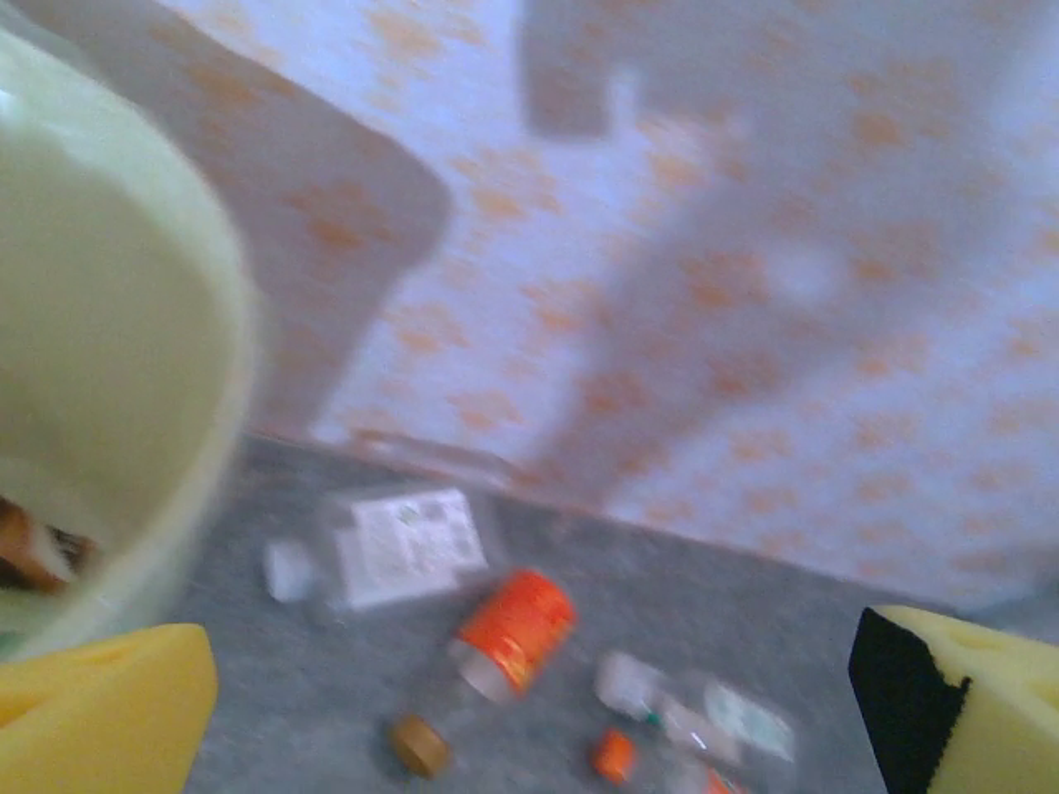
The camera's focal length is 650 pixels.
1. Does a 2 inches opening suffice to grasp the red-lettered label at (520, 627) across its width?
no
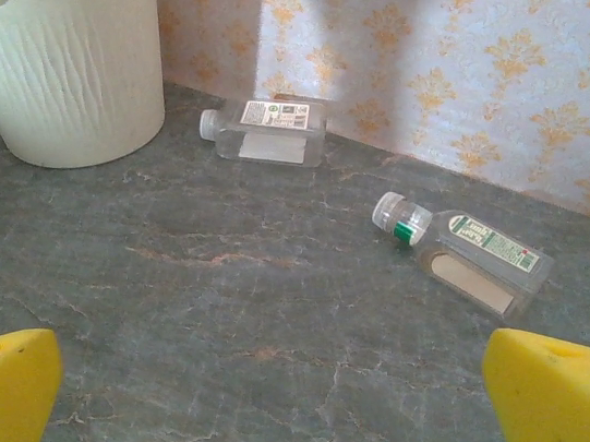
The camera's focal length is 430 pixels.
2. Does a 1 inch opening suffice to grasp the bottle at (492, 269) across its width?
no
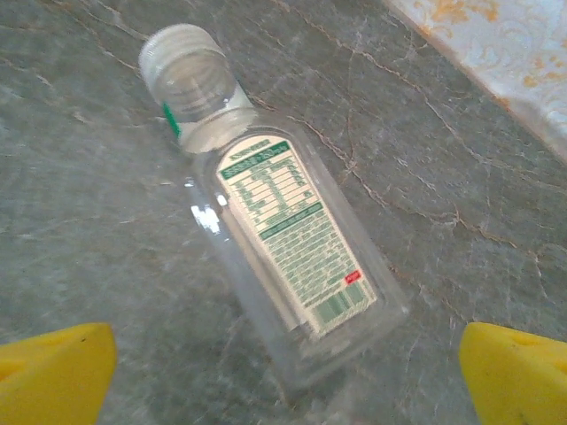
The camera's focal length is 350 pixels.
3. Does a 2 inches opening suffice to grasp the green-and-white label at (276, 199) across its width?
yes
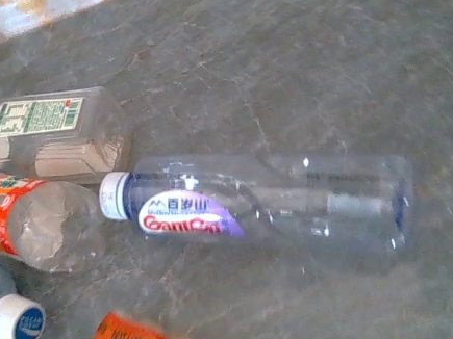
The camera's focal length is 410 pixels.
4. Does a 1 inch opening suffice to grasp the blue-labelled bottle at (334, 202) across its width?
no
